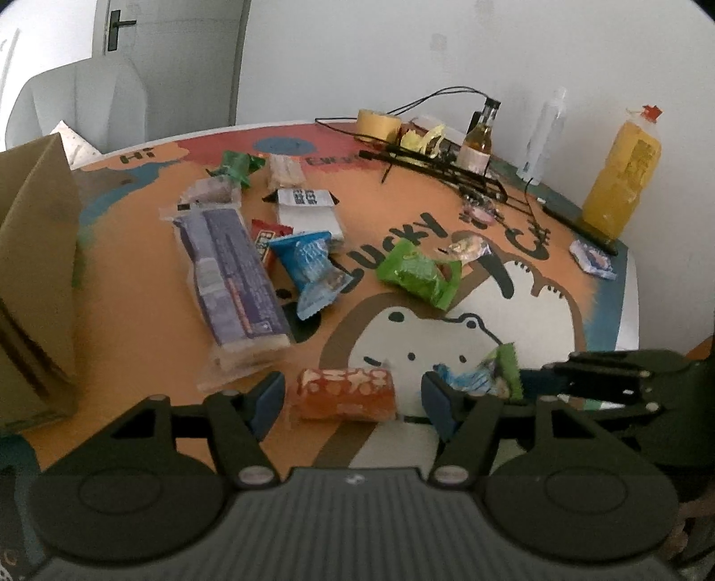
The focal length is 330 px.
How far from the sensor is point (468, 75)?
0.722m

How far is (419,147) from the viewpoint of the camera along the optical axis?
49.2 centimetres

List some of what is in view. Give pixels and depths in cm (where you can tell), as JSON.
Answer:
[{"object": "small orange snack packet", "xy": [344, 393], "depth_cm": 15.4}, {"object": "long purple pack", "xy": [233, 273], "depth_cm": 18.1}, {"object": "open cardboard box", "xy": [36, 268]}, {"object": "white pack", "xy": [309, 210], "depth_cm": 26.8}, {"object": "green packet", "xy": [420, 273], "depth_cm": 24.4}, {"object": "blue packet", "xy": [309, 264], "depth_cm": 21.1}]

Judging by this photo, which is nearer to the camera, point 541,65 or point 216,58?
point 541,65

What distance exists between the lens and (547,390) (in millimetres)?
165

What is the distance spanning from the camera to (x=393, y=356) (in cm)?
20.9

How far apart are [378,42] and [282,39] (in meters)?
0.648

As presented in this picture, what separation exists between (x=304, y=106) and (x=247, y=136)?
0.997 meters

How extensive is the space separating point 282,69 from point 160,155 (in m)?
1.276

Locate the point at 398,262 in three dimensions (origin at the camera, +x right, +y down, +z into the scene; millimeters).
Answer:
(34, -29, 255)

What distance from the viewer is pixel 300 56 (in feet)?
3.825

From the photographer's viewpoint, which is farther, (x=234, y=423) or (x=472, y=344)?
(x=472, y=344)

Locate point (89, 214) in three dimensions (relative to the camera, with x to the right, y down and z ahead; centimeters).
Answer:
(-27.1, -8.7, 25.3)

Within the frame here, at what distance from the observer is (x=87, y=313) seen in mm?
175

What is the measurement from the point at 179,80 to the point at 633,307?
209.9 centimetres

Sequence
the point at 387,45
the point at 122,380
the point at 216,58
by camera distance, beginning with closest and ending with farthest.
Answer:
the point at 122,380
the point at 387,45
the point at 216,58

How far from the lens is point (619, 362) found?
0.490 ft

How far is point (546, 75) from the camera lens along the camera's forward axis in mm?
569
